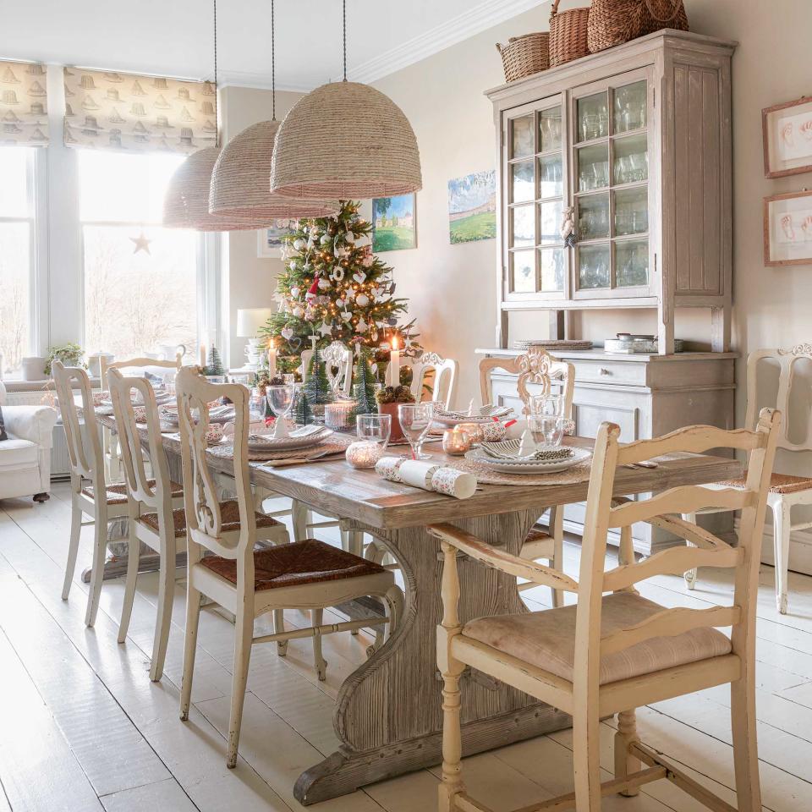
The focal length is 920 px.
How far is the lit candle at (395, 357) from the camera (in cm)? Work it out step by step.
Endpoints: (394, 334), (394, 387)
Real size ≈ 16.6 cm
Apparent size = 387 − 334 = 53 px
Depth = focal length × real size ÷ apparent size = 920 × 16.6 ÷ 53 = 288.2 cm
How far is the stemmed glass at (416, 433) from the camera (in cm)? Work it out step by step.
Endpoints: (415, 402), (415, 459)
Real size ≈ 13.9 cm
Apparent size = 459 − 402 = 57 px
Depth = focal length × real size ÷ apparent size = 920 × 13.9 ÷ 57 = 224.4 cm
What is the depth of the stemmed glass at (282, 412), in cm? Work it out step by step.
Endpoints: (279, 384), (283, 438)
Real size ≈ 16.5 cm
Apparent size = √((283 − 279)² + (438 − 384)²) = 54 px
Depth = focal length × real size ÷ apparent size = 920 × 16.5 ÷ 54 = 281.1 cm
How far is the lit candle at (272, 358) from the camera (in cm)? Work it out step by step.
Endpoints: (272, 338), (272, 378)
Real size ≈ 15.6 cm
Apparent size = 378 − 338 = 40 px
Depth = focal length × real size ÷ apparent size = 920 × 15.6 ÷ 40 = 358.8 cm
